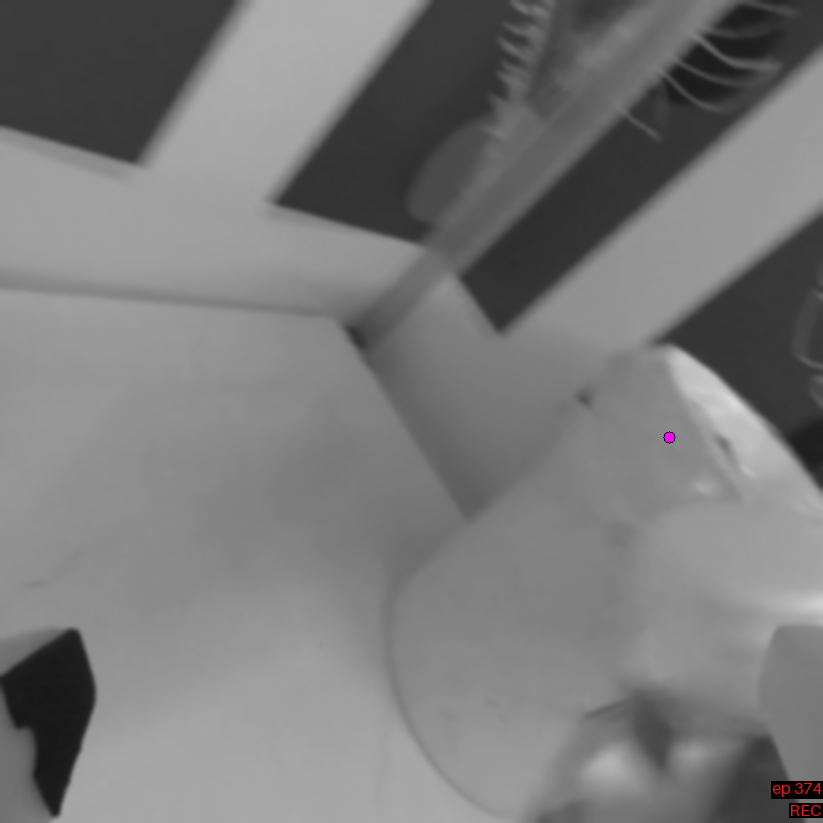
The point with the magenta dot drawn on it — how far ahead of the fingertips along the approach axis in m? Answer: 0.270m
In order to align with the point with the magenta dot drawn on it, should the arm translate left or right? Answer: right
